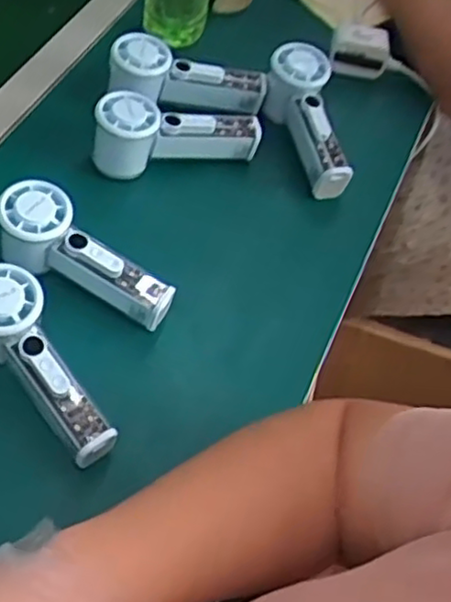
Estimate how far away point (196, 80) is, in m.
0.664
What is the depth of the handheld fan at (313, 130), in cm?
67.5
